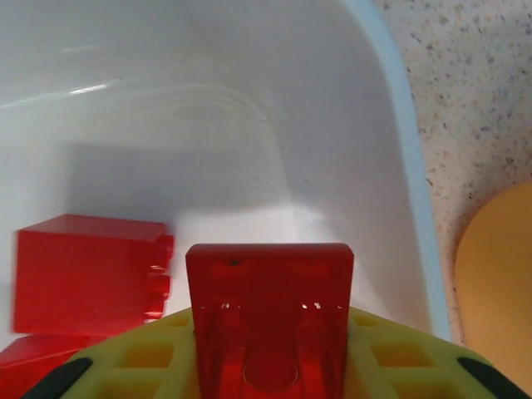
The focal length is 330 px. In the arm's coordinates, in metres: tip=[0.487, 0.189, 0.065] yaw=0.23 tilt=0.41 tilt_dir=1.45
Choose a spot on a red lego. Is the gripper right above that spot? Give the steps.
Red lego: pixel (270, 303)
Where the gripper would land: (272, 323)
Error right in the picture ~ -0.004 m
Error up in the picture ~ 0.016 m
Picture right, in the arm's axes = (cos(yaw), sin(yaw)) = (cos(0.23), sin(0.23)) = (0.974, 0.228)
Picture up, in the arm's axes = (-sin(yaw), cos(yaw)) = (-0.228, 0.974)
Move = error right * picture right + error up * picture up = -0.004 * (0.974, 0.228) + 0.016 * (-0.228, 0.974) = (-0.008, 0.015) m
Target = tip + move = (0.487, 0.189) + (-0.008, 0.015) = (0.479, 0.204) m
Length of the move = sqrt((-0.008)**2 + 0.015**2) = 0.017 m
Lined up (within 0.02 m)? 0.017 < 0.02, so yes
